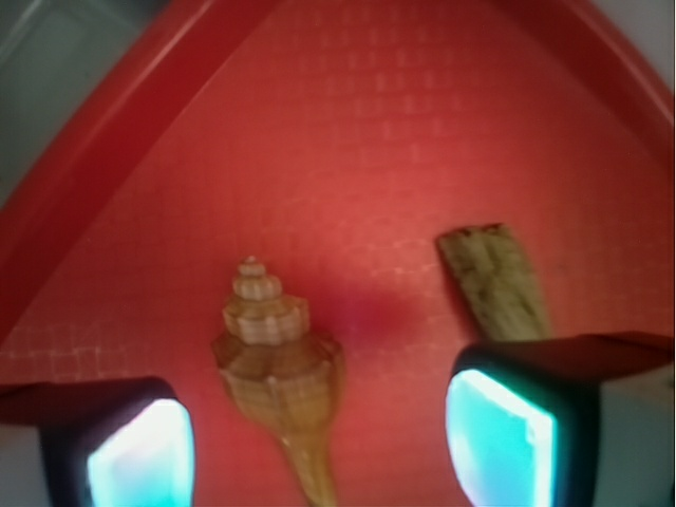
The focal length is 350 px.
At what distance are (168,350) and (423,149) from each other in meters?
0.10

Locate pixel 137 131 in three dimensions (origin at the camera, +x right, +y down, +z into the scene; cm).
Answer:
(-5.4, -3.8, 10.1)

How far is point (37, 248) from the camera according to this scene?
97mm

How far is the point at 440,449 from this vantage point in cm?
10.8

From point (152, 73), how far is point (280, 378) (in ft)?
0.29

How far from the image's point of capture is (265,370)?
0.08 metres

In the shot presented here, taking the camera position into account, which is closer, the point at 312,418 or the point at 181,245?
the point at 312,418

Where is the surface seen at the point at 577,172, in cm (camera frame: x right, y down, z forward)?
(8.6, -2.9, 11.1)

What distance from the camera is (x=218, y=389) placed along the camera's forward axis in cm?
10.6

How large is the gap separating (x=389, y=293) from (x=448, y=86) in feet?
0.23

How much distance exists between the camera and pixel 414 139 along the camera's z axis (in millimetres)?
109

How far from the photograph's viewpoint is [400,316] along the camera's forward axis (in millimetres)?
108

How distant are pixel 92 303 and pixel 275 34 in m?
0.10

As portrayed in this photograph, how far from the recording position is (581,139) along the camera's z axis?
11.1 centimetres

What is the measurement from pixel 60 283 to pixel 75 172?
0.119ft

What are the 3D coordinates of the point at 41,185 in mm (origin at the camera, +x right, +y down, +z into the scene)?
(-77, -20, 91)

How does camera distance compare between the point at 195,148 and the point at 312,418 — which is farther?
the point at 195,148

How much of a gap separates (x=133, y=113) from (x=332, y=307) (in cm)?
8.1

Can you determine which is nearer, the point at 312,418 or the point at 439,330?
the point at 312,418

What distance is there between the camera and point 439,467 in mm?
108

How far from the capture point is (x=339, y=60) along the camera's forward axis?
10.9cm
